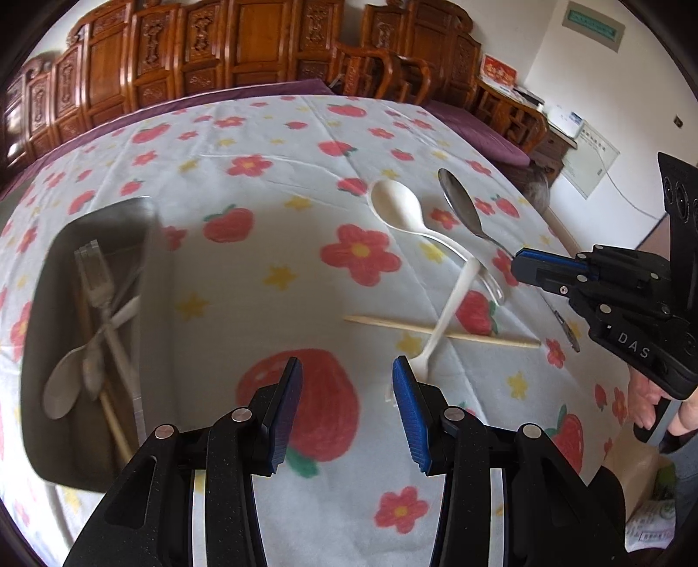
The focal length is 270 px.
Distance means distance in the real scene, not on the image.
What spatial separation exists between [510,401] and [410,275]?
14.1 cm

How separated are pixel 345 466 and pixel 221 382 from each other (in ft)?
0.312

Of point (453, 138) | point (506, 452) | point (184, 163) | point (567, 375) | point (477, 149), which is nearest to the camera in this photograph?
point (506, 452)

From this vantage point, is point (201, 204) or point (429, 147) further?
point (429, 147)

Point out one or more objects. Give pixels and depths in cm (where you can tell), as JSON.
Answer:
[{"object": "white plastic spoon", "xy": [402, 210], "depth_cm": 26.0}, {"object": "white plastic fork", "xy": [445, 323], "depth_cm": 21.0}, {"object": "single wooden chopstick", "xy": [393, 325], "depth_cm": 20.1}, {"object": "grey rectangular tray", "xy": [48, 279]}]

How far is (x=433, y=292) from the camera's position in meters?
0.226

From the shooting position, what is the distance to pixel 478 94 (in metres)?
1.038

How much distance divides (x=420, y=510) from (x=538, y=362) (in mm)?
176

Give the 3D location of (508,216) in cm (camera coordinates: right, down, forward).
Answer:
(23.7, -11.9, 33.3)

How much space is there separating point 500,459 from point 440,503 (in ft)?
0.378

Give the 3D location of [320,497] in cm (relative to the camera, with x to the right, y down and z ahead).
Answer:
(-1.7, 12.1, 12.8)

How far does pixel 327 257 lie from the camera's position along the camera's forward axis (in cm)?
22.5

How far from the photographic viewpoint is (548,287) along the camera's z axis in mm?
130

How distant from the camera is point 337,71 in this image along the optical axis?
2.706ft

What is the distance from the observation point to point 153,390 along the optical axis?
109mm

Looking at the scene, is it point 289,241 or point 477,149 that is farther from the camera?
point 477,149

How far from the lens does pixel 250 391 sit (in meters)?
0.156

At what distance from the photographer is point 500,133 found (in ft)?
3.274
